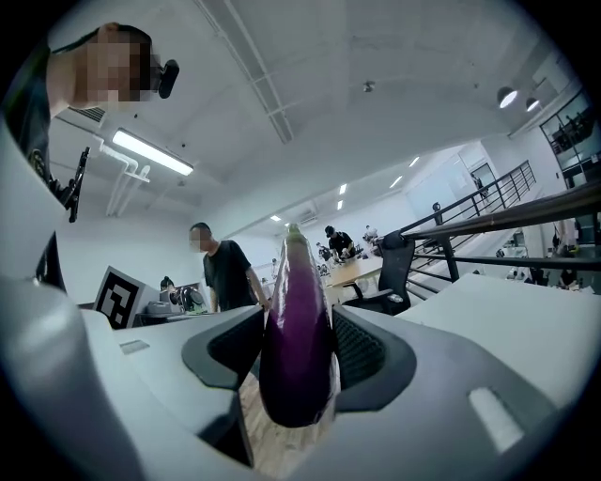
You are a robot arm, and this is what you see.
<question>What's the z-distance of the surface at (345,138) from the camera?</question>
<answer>233 centimeters</answer>
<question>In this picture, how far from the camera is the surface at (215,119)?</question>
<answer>155 centimeters</answer>
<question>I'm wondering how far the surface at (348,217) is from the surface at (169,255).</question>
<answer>648 centimeters</answer>
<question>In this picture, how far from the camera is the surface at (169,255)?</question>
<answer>226 centimeters</answer>
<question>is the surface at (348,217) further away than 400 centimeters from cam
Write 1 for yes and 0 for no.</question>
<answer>1</answer>
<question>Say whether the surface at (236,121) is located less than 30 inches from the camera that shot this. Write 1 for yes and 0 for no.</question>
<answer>0</answer>
